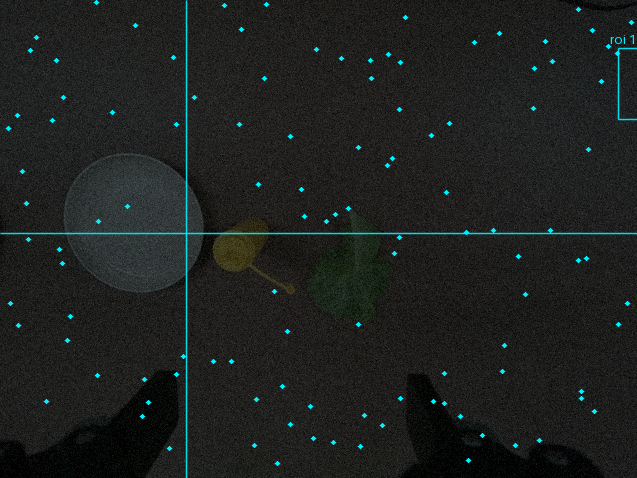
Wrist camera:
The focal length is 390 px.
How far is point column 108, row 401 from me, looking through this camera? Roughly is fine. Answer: 63 cm
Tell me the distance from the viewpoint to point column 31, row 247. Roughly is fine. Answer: 59 cm
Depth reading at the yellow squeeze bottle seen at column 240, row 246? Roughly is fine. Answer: 43 cm
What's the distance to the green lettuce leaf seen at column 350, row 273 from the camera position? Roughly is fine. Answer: 56 cm
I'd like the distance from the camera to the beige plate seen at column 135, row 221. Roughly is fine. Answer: 57 cm
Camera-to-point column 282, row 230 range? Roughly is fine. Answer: 58 cm
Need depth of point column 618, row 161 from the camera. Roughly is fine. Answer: 55 cm
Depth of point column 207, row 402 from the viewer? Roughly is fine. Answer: 63 cm
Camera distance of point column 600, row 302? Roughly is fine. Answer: 59 cm
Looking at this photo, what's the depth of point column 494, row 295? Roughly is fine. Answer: 59 cm
